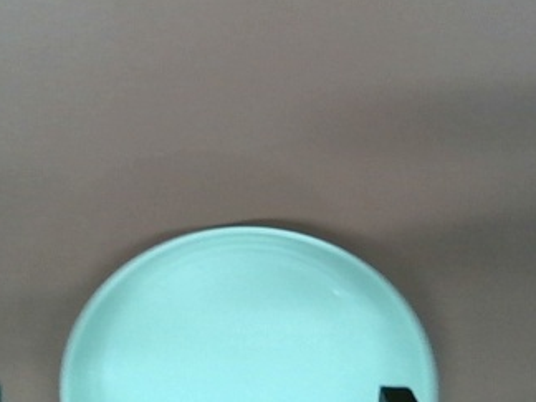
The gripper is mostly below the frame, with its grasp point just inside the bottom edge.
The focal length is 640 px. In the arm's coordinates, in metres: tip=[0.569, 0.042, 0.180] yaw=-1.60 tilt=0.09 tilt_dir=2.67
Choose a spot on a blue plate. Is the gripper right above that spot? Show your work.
Blue plate: at (230, 356)
Where the gripper would land: (226, 213)
Offset right in the image ≈ 0.001 m
Offset up in the image ≈ -0.082 m
Image right, in the arm's axes = (cos(yaw), sin(yaw)) = (cos(-1.60), sin(-1.60)) = (-0.029, -1.000)
Image up, in the arm's axes = (-sin(yaw), cos(yaw)) = (1.000, -0.029)
Move = offset right × image right + offset up × image up = 0.001 × (-0.029, -1.000) + (-0.082) × (1.000, -0.029) = (-0.082, 0.001) m
Goal = tip + move = (0.569, 0.042) + (-0.082, 0.001) = (0.487, 0.043) m
Length of the move = √((-0.082)² + 0.001²) = 0.082 m
Lined up (within 0.02 m)? 0.082 ≥ 0.02, so no
